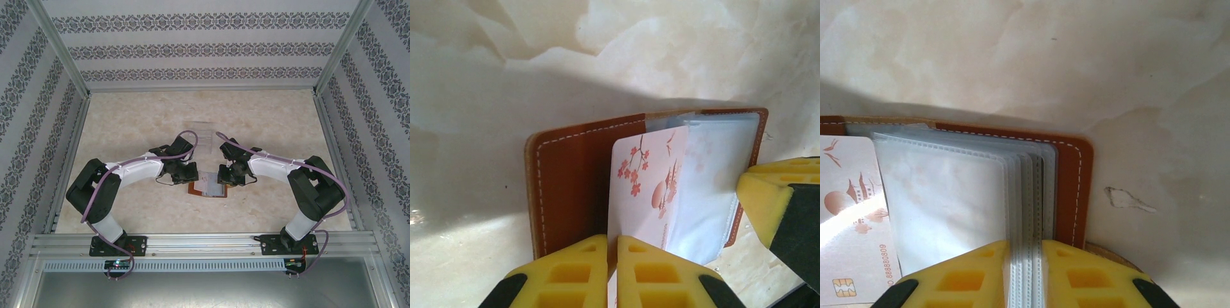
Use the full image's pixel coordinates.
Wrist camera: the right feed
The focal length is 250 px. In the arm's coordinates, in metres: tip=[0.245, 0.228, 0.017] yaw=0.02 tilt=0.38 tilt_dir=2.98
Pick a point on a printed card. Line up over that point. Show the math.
Printed card: pixel (849, 218)
Where the gripper would land: (1026, 251)
Error right in the image: about -0.075 m
Error up in the image: about 0.005 m
Image right, in the arm's axes = (cos(yaw), sin(yaw)) = (cos(0.02), sin(0.02)) = (1.000, 0.020)
Image up, in the arm's axes = (-sin(yaw), cos(yaw)) = (-0.020, 1.000)
Move = error right * image right + error up * image up = -0.075 * (1.000, 0.020) + 0.005 * (-0.020, 1.000) = (-0.075, 0.004) m
Goal = tip + move = (0.245, 0.228) + (-0.075, 0.004) = (0.170, 0.232) m
Length of the move = sqrt((-0.075)^2 + 0.004^2) = 0.075 m
Lined up already (within 0.02 m)? 0.075 >= 0.02, so no
